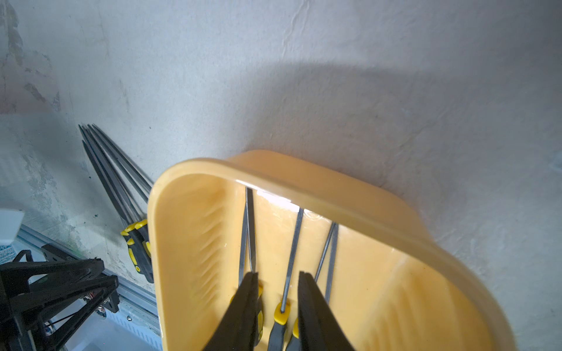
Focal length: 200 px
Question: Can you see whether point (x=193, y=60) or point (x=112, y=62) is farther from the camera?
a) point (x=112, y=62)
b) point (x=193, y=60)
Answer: a) point (x=112, y=62)

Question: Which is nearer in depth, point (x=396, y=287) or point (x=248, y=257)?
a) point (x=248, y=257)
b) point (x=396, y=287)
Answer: b) point (x=396, y=287)

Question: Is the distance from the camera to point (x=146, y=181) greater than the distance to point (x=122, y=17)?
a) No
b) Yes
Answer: b) Yes

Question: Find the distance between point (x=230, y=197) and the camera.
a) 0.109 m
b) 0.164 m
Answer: b) 0.164 m

